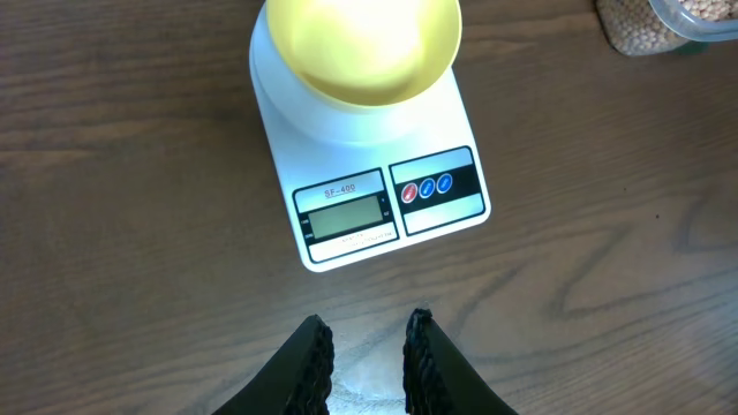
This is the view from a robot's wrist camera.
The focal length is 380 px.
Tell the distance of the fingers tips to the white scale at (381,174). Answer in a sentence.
The separation between the fingertips and the white scale at (381,174) measures 19.2 centimeters.
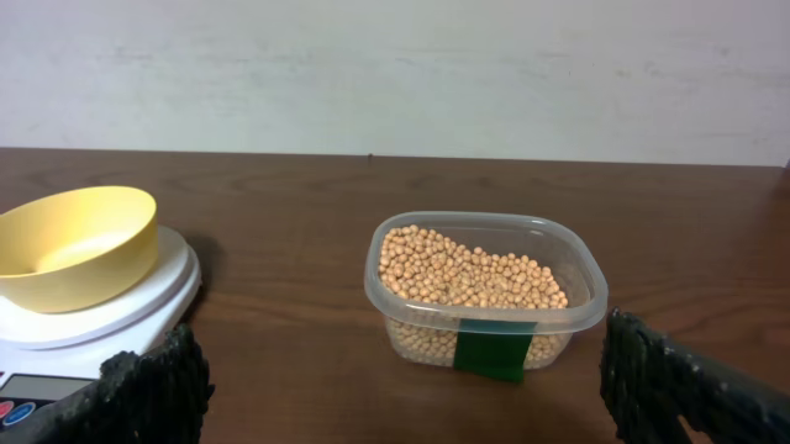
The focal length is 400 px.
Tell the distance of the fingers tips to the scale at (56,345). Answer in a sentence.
The separation between the fingertips and the scale at (56,345) measures 28.9 centimeters.
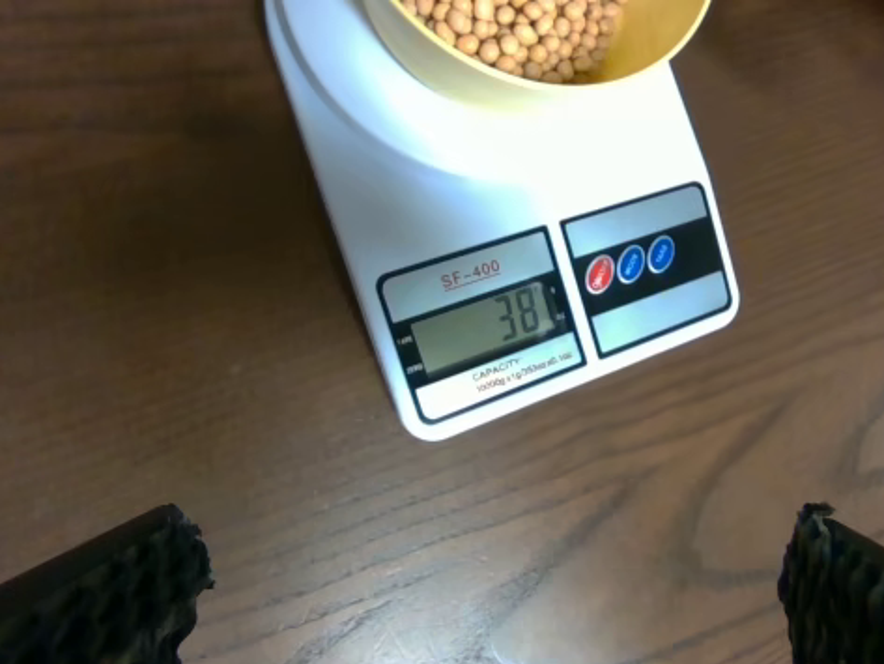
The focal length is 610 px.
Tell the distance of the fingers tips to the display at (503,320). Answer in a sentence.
The separation between the fingertips and the display at (503,320) measures 13.4 centimeters.
